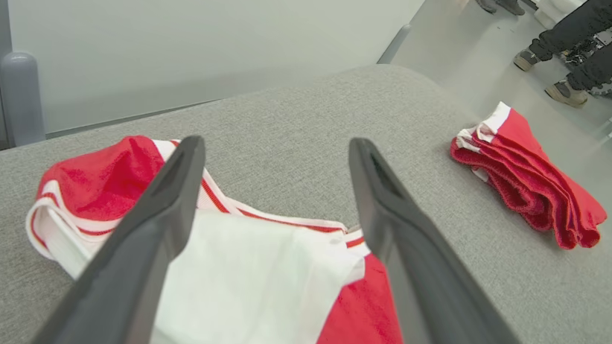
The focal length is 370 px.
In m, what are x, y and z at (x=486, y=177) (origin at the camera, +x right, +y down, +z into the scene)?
(0.203, 0.005, 0.436)

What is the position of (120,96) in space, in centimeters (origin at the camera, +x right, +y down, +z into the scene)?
(-29.7, -12.0, 54.4)

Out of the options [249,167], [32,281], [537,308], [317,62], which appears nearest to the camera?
[32,281]

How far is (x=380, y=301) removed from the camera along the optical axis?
0.26m

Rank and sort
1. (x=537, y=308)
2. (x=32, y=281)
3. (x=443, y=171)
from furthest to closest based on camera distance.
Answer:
1. (x=443, y=171)
2. (x=537, y=308)
3. (x=32, y=281)

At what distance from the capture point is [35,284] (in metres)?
0.17

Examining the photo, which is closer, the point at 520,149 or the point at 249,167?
the point at 249,167

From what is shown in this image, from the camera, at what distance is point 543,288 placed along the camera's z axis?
0.37 m

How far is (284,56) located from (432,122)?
1.174ft

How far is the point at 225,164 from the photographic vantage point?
0.28m

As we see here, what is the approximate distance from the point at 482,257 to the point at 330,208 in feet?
0.50

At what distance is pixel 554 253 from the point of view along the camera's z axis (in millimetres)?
418

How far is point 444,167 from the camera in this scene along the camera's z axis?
423 millimetres

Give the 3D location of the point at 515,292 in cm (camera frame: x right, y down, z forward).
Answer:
(17.9, 10.2, 34.2)

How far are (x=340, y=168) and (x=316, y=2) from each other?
44.8 centimetres

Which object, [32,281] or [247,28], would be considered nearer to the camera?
[32,281]

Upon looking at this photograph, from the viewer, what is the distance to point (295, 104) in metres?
0.38

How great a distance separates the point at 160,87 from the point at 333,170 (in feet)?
1.30

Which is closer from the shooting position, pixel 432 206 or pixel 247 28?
pixel 432 206

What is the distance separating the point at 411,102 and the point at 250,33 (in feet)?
1.00

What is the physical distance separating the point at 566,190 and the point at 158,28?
52.9 cm

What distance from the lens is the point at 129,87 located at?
1.776 feet

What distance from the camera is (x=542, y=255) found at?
40.4 centimetres
